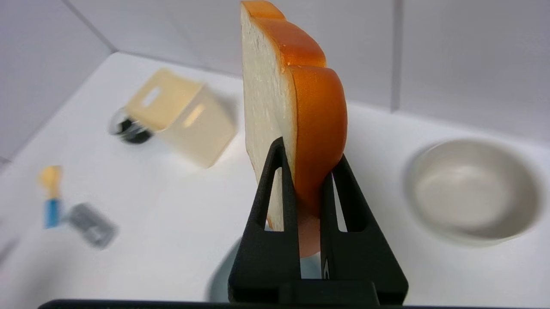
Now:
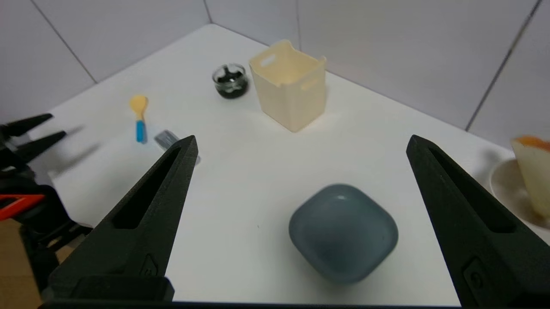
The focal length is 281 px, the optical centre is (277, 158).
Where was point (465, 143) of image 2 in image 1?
[395, 126]
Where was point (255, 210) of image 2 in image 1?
[175, 281]
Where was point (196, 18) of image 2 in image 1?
[94, 53]
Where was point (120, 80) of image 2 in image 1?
[31, 152]
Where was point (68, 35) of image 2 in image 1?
out of view
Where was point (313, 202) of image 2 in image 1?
[232, 257]
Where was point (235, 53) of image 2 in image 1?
[142, 81]
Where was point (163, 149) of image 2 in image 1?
[77, 229]
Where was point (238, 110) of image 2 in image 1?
[149, 155]
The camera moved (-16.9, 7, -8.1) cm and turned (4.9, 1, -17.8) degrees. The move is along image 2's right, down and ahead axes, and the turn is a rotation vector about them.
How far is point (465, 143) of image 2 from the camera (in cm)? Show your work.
In image 1: (395, 126)
Lens distortion: small
With the camera's turn undone = (395, 126) rotated by (-4.9, -1, 17.8) degrees = (390, 186)
Shift in x = 390 - 465 = -75 px
Pixels from centre = 390 - 277 = 113 px
Depth = (focal length · move right - pixels from centre · move ahead) / shift = (281 · (-16.9) - 113 · (-8.1)) / (-75) = (-4748.9 - (-915.3)) / (-75) = -3833.6 / (-75) = 51.1 cm
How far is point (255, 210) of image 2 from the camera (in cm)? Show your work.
In image 1: (175, 281)
Lens distortion: small
With the camera's turn undone = (175, 281) rotated by (-4.9, -1, 17.8) degrees = (127, 271)
Shift in x = 127 - 255 = -128 px
Pixels from centre = 127 - 277 = -150 px
Depth = (focal length · move right - pixels from centre · move ahead) / shift = (281 · (-16.9) - (-150) · (-8.1)) / (-128) = (-4748.9 - 1215) / (-128) = -5963.9 / (-128) = 46.6 cm
